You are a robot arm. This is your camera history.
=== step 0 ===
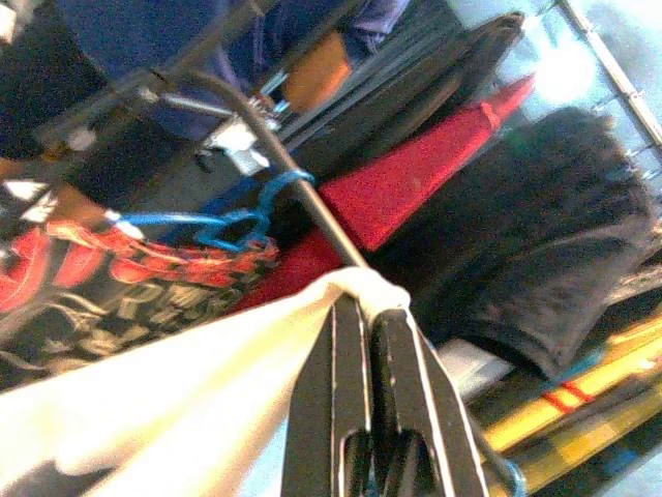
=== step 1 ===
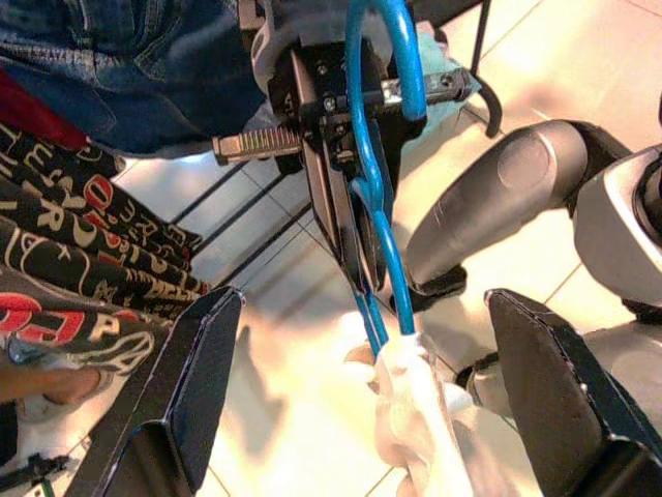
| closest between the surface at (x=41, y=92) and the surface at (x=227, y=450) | The surface at (x=41, y=92) |
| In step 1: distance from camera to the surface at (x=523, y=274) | 93 centimetres |
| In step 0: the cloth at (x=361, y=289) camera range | 10 centimetres |
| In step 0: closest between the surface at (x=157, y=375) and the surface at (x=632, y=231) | The surface at (x=157, y=375) |
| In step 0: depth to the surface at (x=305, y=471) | 6 centimetres |
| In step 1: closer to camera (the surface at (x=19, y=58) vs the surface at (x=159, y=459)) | The surface at (x=159, y=459) |
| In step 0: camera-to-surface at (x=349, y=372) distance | 8 centimetres |
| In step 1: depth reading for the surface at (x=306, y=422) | 90 centimetres |
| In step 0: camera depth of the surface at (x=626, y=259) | 45 centimetres |
